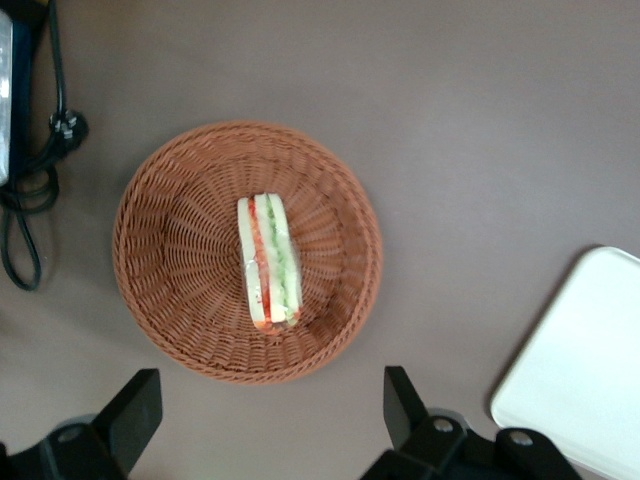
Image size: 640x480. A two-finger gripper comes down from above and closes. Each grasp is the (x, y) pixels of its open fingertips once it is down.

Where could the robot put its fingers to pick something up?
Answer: [[240, 275], [306, 264]]

